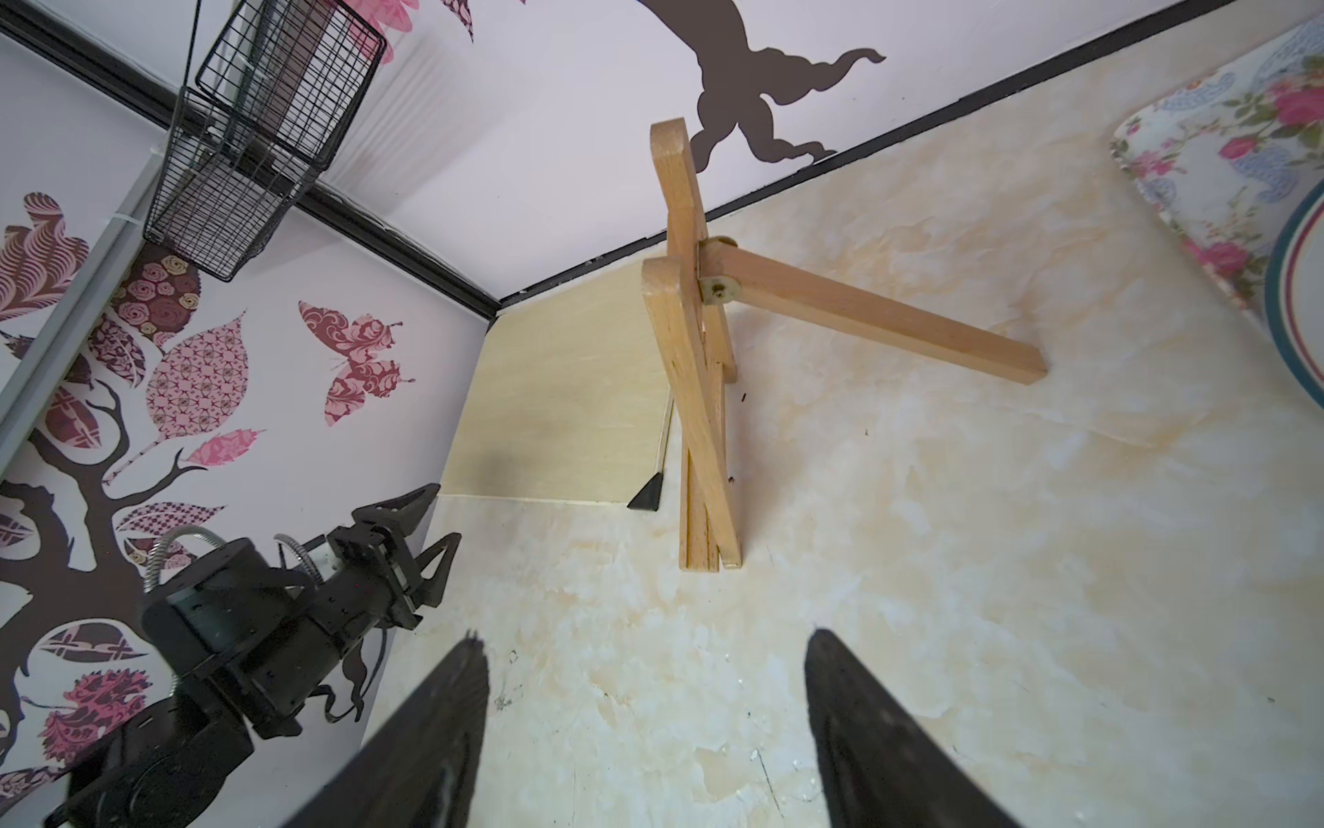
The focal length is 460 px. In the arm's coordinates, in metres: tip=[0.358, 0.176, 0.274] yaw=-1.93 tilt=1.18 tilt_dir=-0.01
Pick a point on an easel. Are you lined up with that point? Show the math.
Easel: at (705, 274)
Where the gripper would land if lowered vertically: (945, 708)
Error right in the image ≈ -0.003 m
Error up in the image ≈ 0.145 m
Image right, in the arm's axes = (cos(yaw), sin(yaw)) = (cos(-1.93), sin(-1.93)) = (-0.352, -0.936)
Image up, in the arm's axes = (-sin(yaw), cos(yaw)) = (0.936, -0.352)
Move = error right × image right + error up × image up = -0.003 × (-0.352, -0.936) + 0.145 × (0.936, -0.352) = (0.137, -0.048) m
Target = tip + move = (0.358, 0.176) + (0.137, -0.048) = (0.495, 0.128) m
Length of the move = √(0.137² + (-0.048)²) = 0.145 m
Lined up (within 0.02 m)? 0.145 ≥ 0.02, so no
